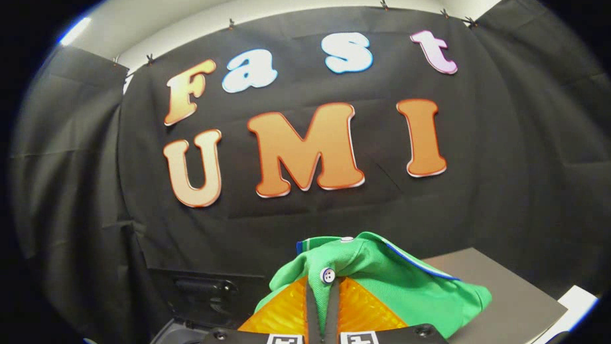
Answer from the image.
[request] In this image, which is closer: the green garment seen at (383, 275) or point (419, 44)?
[reply] green garment seen at (383, 275)
[request] Determine the additional camera distance of point (221, 64) over point (466, 266). Answer in cm. Round it. Number only.
[reply] 53
[request] Tell me which of point (357, 197) and point (195, 79) is more distant from the lens.
[reply] point (195, 79)
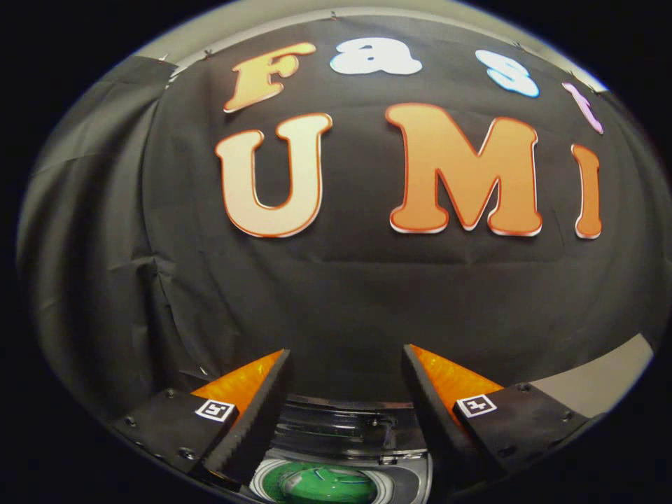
[request] In this image, which is closer: point (258, 134) or point (239, 391)?
[reply] point (239, 391)
[request] Tell me which of point (390, 206) and point (163, 269) is more distant from the lens.
[reply] point (163, 269)
